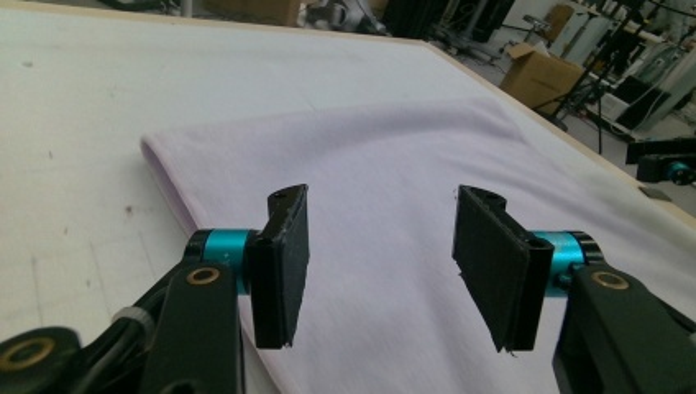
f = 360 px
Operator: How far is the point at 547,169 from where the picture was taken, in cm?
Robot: The camera is 38 cm from the point at 547,169.
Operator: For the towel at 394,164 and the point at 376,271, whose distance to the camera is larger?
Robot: the towel at 394,164
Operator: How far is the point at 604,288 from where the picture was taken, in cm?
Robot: Somewhere near 6 cm.
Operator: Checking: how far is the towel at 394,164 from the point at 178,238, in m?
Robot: I'd say 0.17 m.
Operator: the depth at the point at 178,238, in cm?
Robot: 18 cm, roughly.
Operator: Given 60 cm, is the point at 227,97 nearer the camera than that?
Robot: Yes
